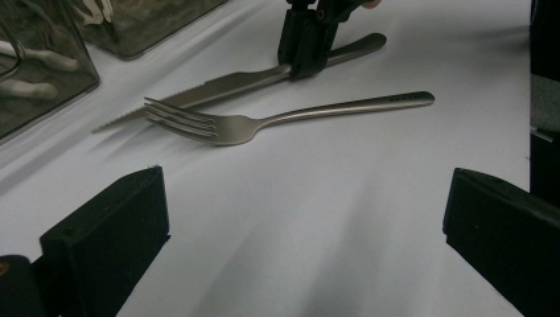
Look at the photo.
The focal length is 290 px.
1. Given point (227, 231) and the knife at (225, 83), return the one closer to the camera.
point (227, 231)
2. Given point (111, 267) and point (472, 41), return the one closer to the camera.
point (111, 267)
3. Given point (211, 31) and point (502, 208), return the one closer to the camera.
point (502, 208)
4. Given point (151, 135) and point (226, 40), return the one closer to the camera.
point (151, 135)
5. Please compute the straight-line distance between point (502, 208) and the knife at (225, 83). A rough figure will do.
172 mm
